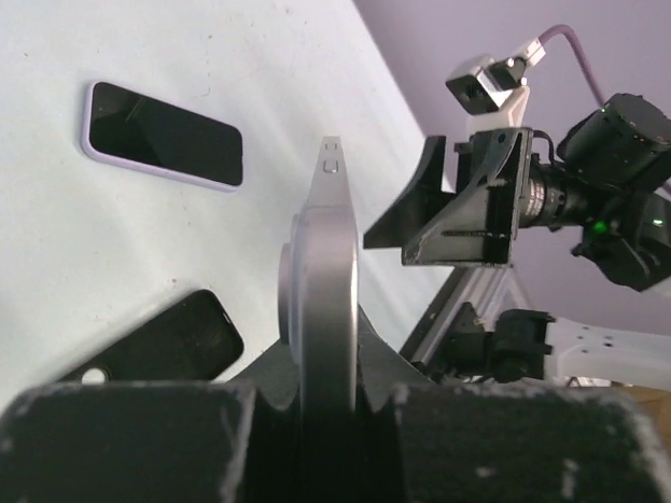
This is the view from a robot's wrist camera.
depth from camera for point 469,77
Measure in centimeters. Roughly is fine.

Approx. 33 cm

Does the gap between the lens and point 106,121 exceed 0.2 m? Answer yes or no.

Yes

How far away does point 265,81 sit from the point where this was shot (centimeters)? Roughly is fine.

Approx. 51 cm

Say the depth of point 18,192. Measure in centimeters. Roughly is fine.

Approx. 32 cm

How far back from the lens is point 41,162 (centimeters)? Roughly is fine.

Approx. 33 cm

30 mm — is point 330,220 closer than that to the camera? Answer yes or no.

No

